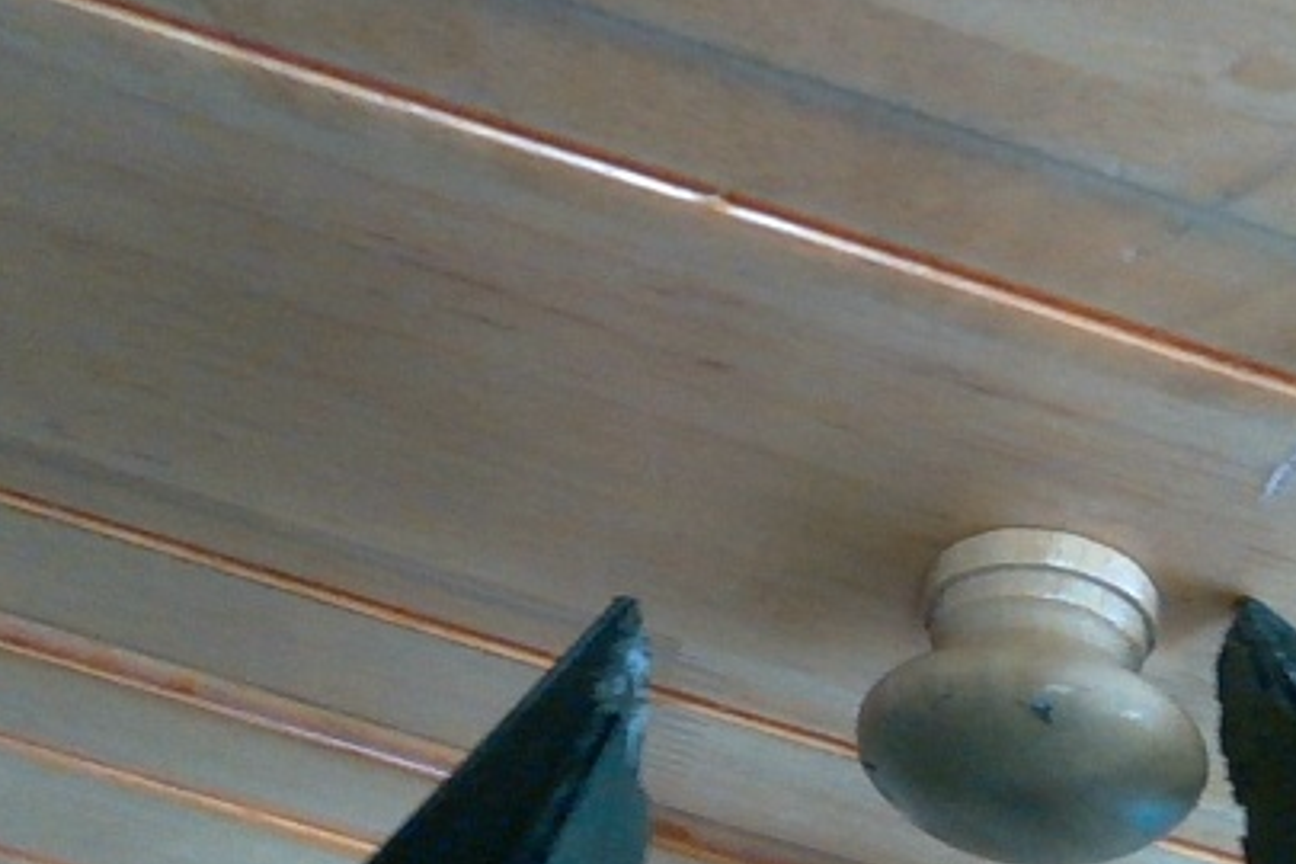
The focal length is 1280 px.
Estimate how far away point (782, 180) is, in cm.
7.4
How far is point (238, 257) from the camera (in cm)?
8.9
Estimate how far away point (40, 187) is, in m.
0.088
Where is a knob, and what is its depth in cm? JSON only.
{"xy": [1035, 728], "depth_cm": 8.5}
